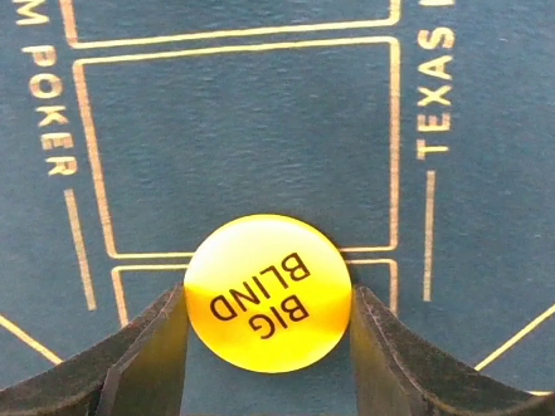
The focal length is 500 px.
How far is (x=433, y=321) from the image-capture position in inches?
5.98

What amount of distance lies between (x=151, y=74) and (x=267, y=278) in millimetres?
66

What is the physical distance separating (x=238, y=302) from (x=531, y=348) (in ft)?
0.308

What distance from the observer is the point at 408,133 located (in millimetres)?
137

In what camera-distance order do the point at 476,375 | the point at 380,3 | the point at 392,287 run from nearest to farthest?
1. the point at 476,375
2. the point at 380,3
3. the point at 392,287

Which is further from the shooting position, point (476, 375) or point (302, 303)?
point (302, 303)

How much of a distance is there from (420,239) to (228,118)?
6.6cm

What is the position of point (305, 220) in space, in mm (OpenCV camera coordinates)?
(8, 4, 147)

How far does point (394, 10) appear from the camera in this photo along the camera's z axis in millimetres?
129

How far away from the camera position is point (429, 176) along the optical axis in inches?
5.50

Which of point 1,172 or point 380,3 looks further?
point 1,172

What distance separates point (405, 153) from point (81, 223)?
0.331 ft

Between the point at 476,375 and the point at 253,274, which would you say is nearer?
the point at 476,375

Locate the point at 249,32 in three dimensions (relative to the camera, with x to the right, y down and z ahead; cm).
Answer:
(-0.7, -4.7, 13.5)

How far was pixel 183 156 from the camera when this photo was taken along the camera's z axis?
0.480ft

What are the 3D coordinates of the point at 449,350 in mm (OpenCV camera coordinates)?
(55, 46, 154)

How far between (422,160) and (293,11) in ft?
0.174

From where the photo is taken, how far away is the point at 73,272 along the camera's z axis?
16.1 cm

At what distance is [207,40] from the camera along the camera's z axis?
0.448 feet

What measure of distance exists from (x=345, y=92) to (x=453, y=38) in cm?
3.1

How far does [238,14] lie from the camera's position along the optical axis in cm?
13.4

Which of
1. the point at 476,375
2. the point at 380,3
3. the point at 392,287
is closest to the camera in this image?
the point at 476,375

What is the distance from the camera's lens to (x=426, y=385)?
0.074 metres
